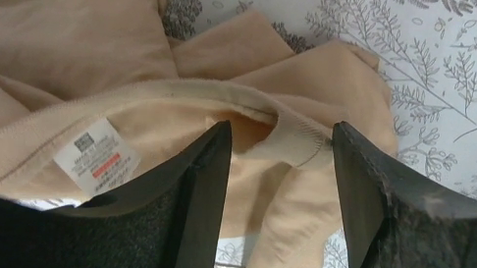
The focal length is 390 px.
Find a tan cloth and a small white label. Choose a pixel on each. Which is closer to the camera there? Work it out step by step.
Tan cloth: at (70, 51), depth: about 21.8 cm
Small white label: at (98, 160), depth: about 15.5 cm
Comparison: 15.5 < 21.8
Closer to the camera: small white label
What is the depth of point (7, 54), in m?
0.22
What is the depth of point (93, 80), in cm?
21.9
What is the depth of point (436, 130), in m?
0.30
